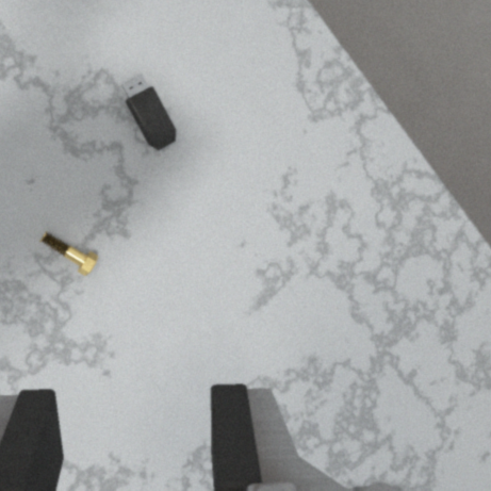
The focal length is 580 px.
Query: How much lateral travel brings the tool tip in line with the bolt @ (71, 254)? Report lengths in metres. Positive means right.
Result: -0.05
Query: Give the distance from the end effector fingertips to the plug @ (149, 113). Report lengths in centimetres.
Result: 26
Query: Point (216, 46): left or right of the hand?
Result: right
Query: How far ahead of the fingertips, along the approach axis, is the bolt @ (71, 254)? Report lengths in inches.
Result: 9
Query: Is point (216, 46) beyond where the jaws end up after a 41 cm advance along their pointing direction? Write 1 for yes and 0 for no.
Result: 0
